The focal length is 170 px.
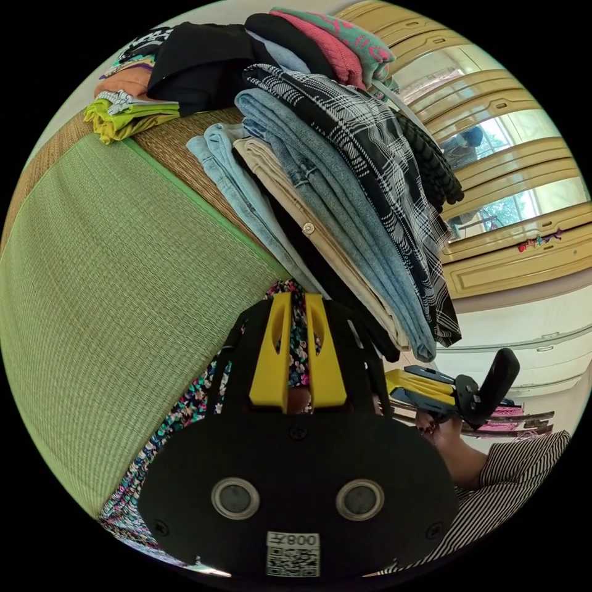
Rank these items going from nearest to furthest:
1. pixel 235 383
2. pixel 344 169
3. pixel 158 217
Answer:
pixel 235 383
pixel 344 169
pixel 158 217

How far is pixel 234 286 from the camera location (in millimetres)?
209

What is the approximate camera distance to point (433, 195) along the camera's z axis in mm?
386

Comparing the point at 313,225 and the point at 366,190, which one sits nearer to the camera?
the point at 366,190

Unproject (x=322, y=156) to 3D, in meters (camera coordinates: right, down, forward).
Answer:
(0.018, -0.119, 0.111)

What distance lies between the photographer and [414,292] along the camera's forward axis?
174mm

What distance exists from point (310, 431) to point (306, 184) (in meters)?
0.184

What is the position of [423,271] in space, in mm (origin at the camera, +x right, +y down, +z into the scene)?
(137, -34, 160)

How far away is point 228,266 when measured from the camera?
0.208m

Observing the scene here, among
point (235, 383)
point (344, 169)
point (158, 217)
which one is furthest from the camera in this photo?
point (158, 217)

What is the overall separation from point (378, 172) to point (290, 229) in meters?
0.126

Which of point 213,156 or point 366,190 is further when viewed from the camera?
point 213,156

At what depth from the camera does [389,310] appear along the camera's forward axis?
211mm

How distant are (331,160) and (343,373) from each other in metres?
0.152

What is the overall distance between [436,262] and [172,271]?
0.363 m

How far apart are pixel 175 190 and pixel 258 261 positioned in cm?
16.8

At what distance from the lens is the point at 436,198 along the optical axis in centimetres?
39.1

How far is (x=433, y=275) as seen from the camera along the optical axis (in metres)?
0.215

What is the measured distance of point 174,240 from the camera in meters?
0.176

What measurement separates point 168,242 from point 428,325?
14.18 inches

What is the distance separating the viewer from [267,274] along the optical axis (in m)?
0.233

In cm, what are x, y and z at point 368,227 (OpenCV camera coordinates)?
(6.3, -6.9, 14.4)
